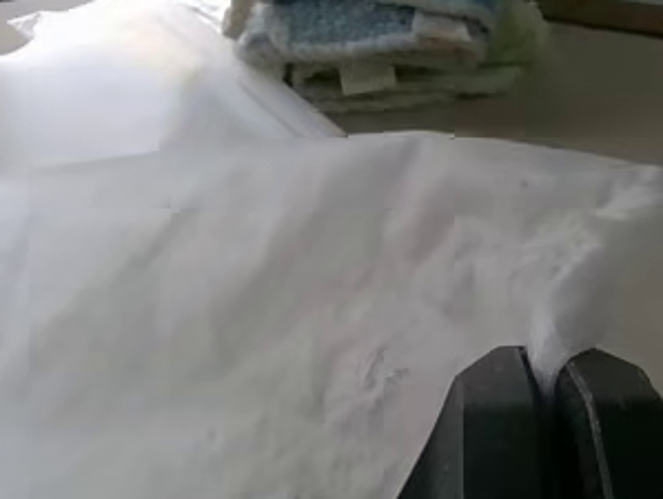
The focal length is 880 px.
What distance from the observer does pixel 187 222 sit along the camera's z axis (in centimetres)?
16.5

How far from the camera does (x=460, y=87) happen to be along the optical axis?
0.415 metres

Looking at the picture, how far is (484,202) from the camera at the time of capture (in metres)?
0.142

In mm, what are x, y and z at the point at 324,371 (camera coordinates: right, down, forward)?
(-1, 18, 128)

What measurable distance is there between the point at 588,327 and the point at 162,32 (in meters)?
0.389

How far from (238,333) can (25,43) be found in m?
0.382

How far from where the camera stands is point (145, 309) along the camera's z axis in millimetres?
148

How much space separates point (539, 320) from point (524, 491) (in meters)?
0.030

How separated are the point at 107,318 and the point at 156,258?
0.047 ft

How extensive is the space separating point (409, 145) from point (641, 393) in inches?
3.86

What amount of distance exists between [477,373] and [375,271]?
57mm

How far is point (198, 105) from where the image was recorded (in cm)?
38.6

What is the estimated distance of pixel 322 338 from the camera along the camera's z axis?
13.4 cm

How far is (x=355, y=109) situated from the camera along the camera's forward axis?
0.408 metres

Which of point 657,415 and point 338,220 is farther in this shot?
point 338,220

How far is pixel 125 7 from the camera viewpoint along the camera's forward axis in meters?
0.480

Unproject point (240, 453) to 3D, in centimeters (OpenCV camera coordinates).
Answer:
(-1.2, 2.8, 12.0)

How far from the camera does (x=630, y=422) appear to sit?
0.234 feet

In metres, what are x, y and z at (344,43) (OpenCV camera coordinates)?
(0.007, -0.089, 0.390)
